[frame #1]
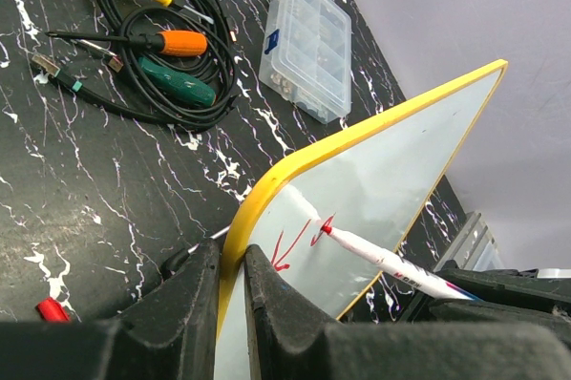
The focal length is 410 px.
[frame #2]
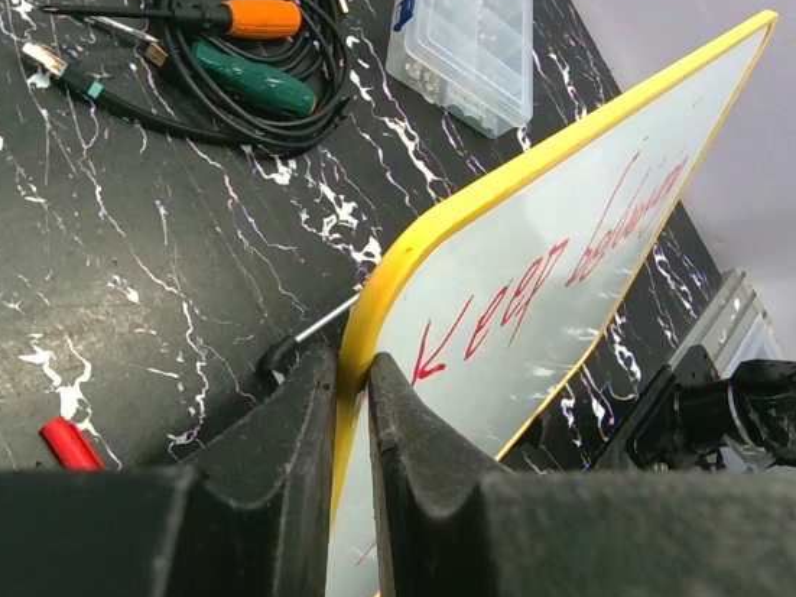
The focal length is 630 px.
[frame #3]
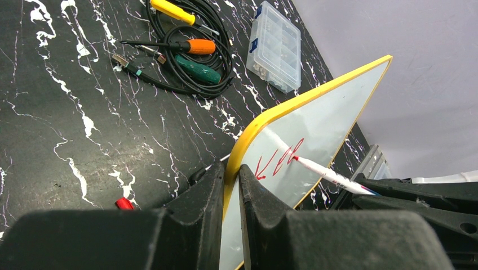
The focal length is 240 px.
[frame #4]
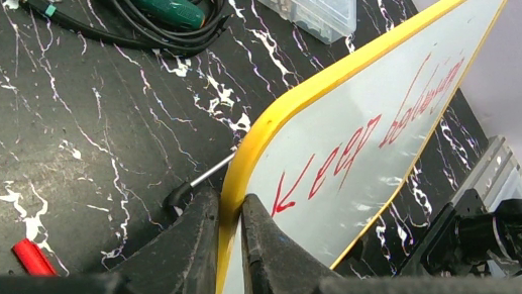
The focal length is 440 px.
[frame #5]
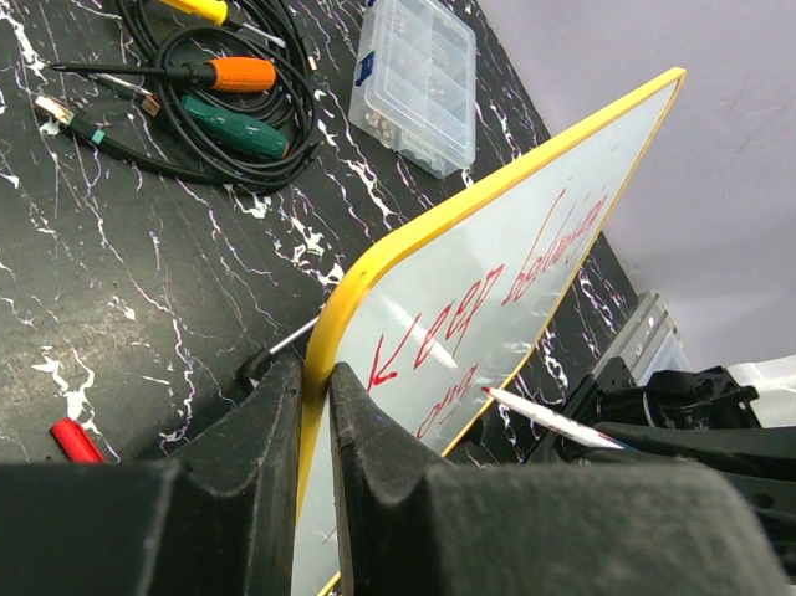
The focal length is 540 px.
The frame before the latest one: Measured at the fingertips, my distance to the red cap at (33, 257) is 20.3 cm.
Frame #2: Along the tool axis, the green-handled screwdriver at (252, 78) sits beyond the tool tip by 28.0 cm.
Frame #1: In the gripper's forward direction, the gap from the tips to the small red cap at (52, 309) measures 4.6 cm.
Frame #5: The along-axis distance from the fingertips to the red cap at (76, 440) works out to 4.6 cm.
